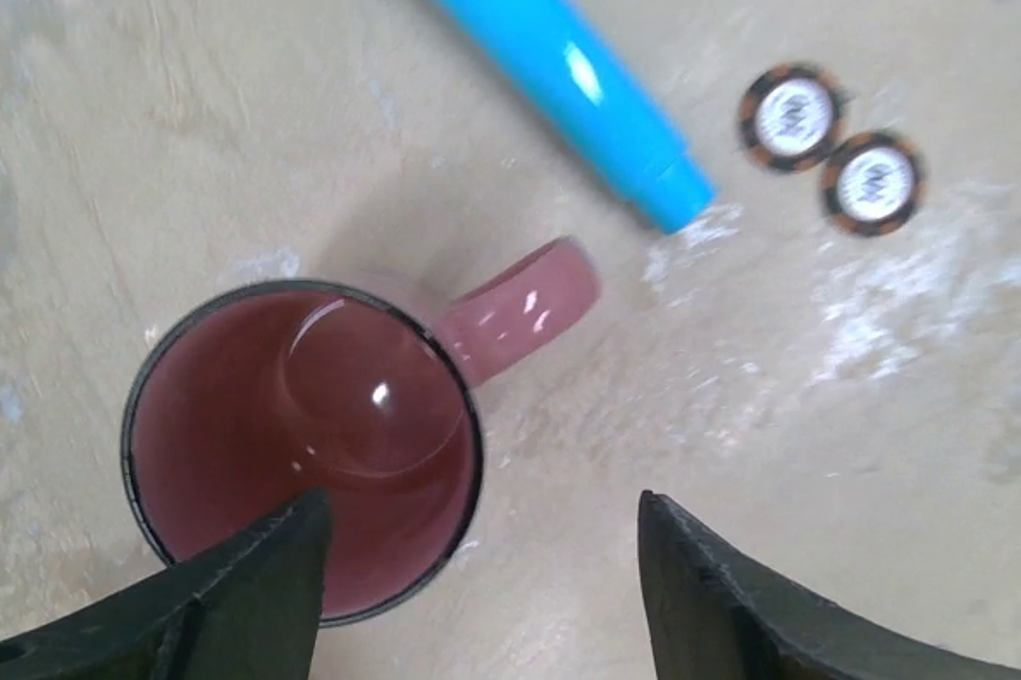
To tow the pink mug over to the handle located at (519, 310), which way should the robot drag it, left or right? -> right
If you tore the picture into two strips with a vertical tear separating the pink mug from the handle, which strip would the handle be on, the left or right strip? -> right
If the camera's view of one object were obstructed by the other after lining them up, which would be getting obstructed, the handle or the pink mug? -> the pink mug
